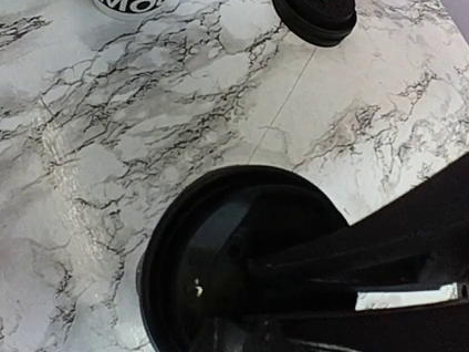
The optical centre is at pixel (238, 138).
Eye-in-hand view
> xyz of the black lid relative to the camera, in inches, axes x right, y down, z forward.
(2.8, -4.9, 12.9)
